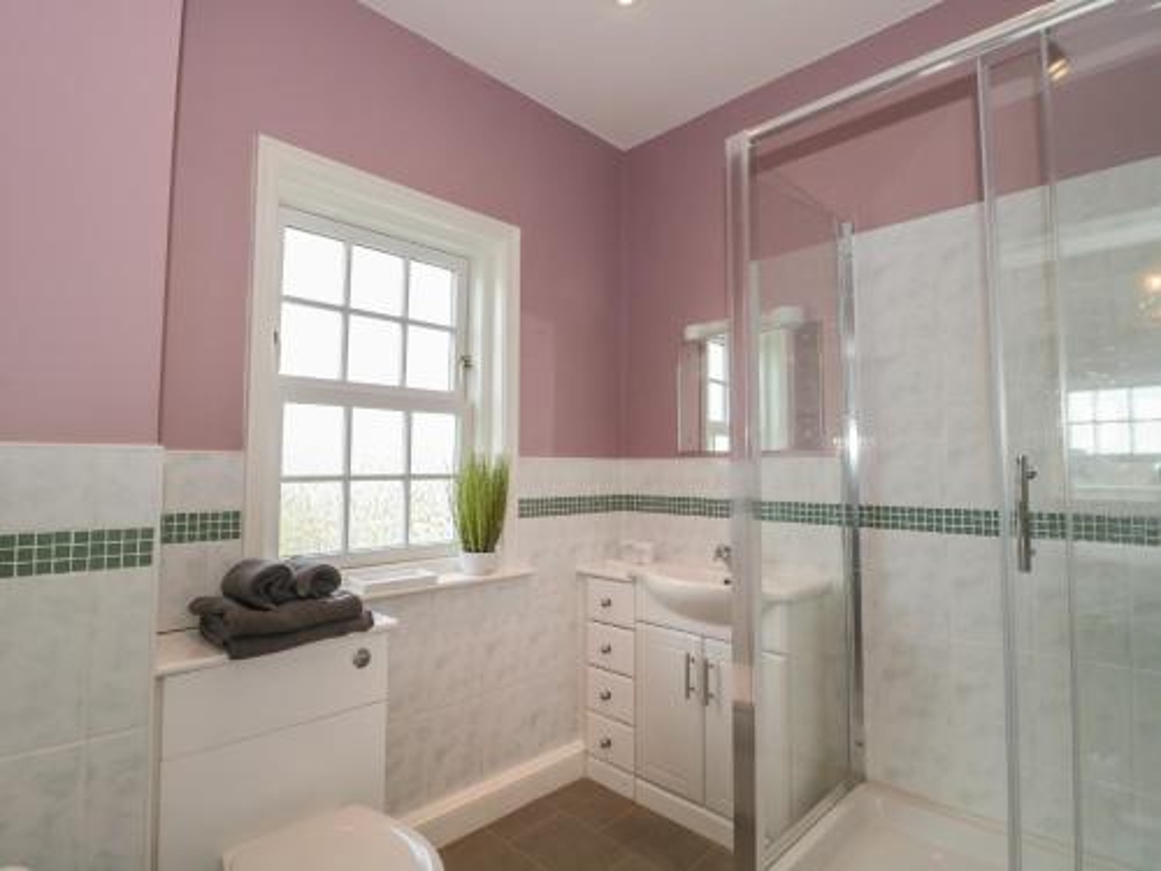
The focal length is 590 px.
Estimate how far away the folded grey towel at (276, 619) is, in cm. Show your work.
Opposite edges: (190, 612), (365, 607)
True size ≈ 38.8 cm
Size in pixels = √((365 − 190)² + (612 − 607)²) = 175 px
Depth = focal length × true size ÷ size in pixels = 590 × 38.8 ÷ 175 = 130.8 cm
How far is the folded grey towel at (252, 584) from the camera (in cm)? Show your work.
Opposite edges: (220, 583), (293, 583)
True size ≈ 16.5 cm
Size in pixels = 293 − 220 = 73 px
Depth = focal length × true size ÷ size in pixels = 590 × 16.5 ÷ 73 = 133.4 cm
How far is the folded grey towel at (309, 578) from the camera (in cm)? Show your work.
Opposite edges: (291, 579), (342, 579)
True size ≈ 12.0 cm
Size in pixels = 342 − 291 = 51 px
Depth = focal length × true size ÷ size in pixels = 590 × 12.0 ÷ 51 = 138.8 cm
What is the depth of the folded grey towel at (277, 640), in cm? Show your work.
Opposite edges: (205, 641), (374, 624)
True size ≈ 37.3 cm
Size in pixels = √((374 − 205)² + (641 − 624)²) = 170 px
Depth = focal length × true size ÷ size in pixels = 590 × 37.3 ÷ 170 = 129.5 cm
